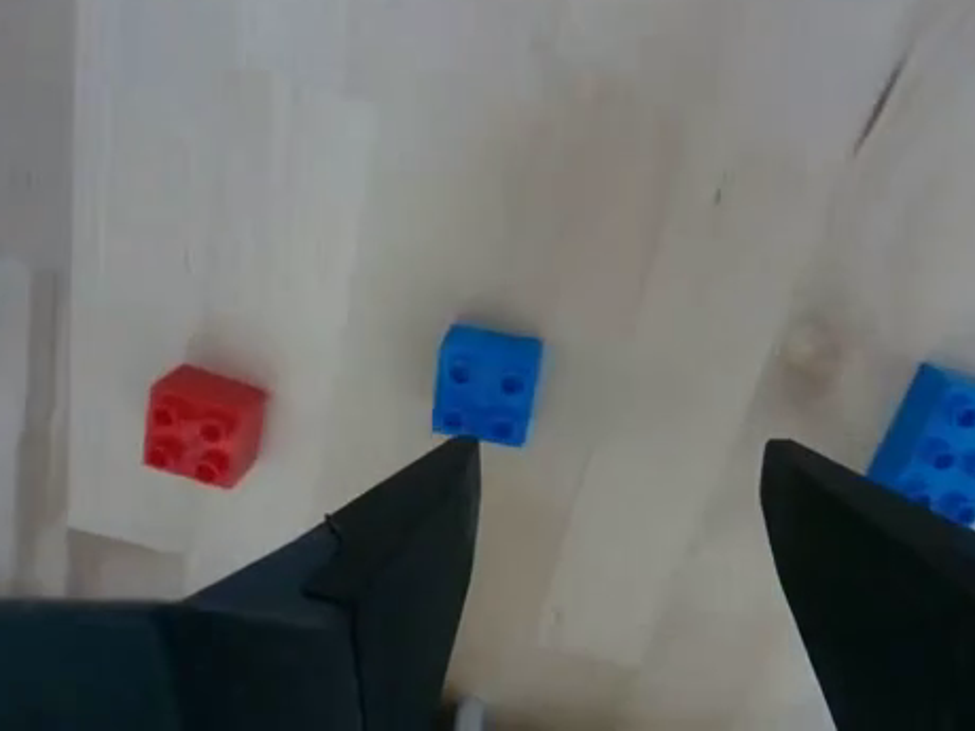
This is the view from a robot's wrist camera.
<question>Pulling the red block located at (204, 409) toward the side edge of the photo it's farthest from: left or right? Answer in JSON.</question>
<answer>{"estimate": "right"}</answer>
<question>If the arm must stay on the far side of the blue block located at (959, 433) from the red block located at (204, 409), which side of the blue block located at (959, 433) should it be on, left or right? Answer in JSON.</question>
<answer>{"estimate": "right"}</answer>
